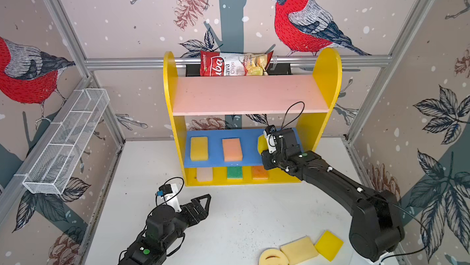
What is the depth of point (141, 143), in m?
1.251
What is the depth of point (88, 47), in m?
0.916
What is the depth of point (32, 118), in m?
0.721
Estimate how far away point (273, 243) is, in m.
0.886
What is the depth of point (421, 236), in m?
0.835
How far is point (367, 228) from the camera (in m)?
0.483
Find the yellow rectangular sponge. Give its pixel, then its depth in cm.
(199, 148), 97.6 cm
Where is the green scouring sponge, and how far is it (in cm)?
(234, 172), 106.7 cm
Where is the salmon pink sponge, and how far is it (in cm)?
(232, 148), 96.7 cm
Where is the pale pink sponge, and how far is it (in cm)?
(204, 174), 104.8 cm
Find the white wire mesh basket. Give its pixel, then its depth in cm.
(52, 170), 71.7 cm
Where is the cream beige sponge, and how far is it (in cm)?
(300, 250), 85.8 cm
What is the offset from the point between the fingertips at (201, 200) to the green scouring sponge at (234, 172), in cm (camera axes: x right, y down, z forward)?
12.1, -7.5, 27.4
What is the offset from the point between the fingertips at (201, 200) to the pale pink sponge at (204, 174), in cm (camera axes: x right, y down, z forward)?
-0.9, -6.9, 25.4
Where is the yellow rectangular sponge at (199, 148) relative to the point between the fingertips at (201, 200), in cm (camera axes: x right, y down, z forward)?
-2.4, -17.8, 18.3
